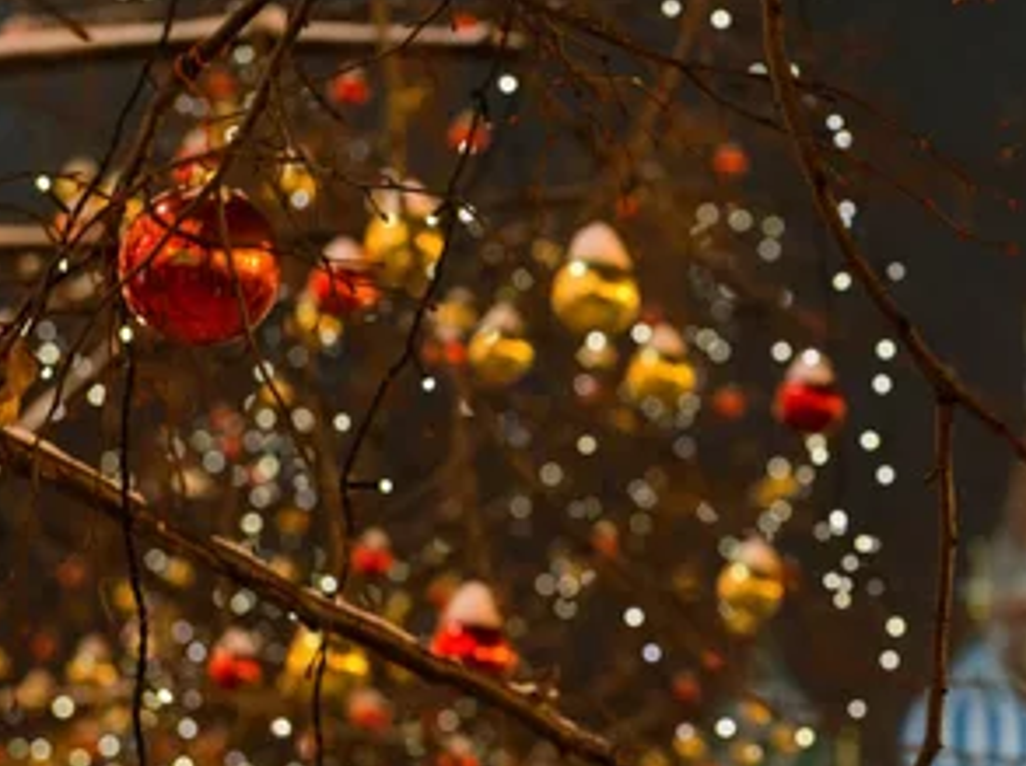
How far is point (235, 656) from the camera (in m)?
7.129
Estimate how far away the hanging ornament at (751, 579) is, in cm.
722.7
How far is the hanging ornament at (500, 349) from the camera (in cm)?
600.8
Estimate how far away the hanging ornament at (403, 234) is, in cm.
513.7
